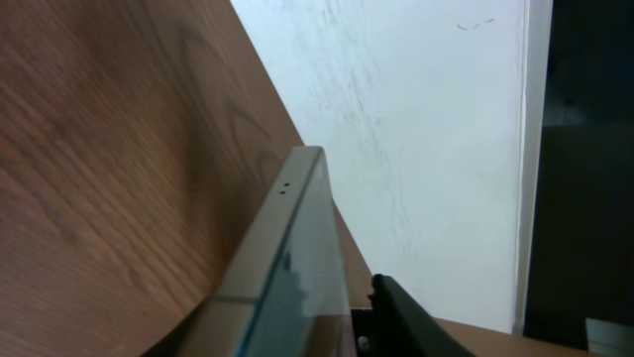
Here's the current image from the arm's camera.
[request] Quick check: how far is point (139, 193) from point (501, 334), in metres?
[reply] distance from point (139, 193) to point (501, 334) is roughly 1.017 m
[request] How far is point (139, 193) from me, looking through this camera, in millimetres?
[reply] The distance from the camera to point (139, 193) is 351 mm.
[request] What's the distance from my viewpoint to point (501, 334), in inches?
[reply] From the viewpoint of this photo, point (501, 334) is 36.2 in away.
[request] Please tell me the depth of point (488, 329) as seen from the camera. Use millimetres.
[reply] The camera sees point (488, 329) at a depth of 943 mm.
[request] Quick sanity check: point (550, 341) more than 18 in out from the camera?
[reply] Yes.
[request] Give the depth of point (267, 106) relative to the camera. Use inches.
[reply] The distance from the camera to point (267, 106) is 20.8 in.
